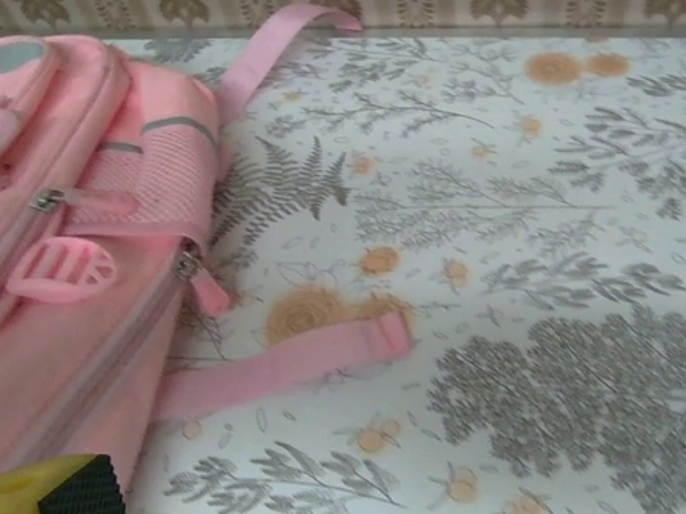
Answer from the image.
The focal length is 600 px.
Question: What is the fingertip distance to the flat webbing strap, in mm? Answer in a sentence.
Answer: Measured at the fingertips, my distance to the flat webbing strap is 224 mm.

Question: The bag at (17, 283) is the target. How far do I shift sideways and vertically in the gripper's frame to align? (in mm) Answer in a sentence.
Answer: The sideways and vertical offset from the gripper's axis to the bag at (17, 283) is 168 mm left and 50 mm down.

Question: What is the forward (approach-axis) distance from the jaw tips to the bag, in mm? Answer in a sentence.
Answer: Measured along the approach axis, the fingertips are short of the bag by 159 mm.

